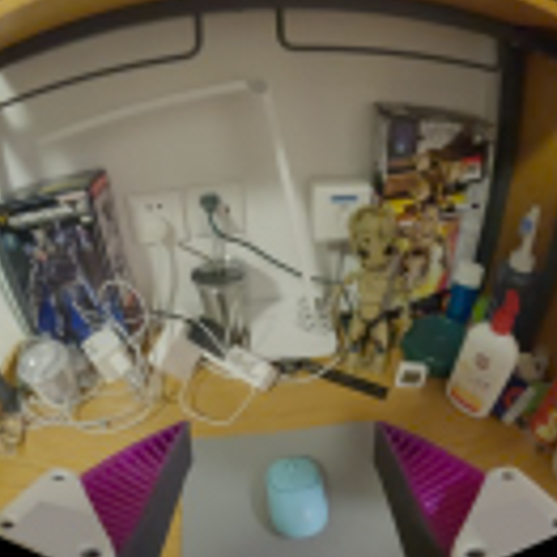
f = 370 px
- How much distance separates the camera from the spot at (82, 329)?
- Estimated at 577 mm.
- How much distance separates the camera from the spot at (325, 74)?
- Estimated at 474 mm.
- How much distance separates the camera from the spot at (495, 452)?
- Estimated at 404 mm.
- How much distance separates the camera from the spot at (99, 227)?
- Estimated at 494 mm.
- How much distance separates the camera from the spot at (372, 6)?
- Estimated at 313 mm.
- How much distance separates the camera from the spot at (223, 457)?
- Estimated at 441 mm.
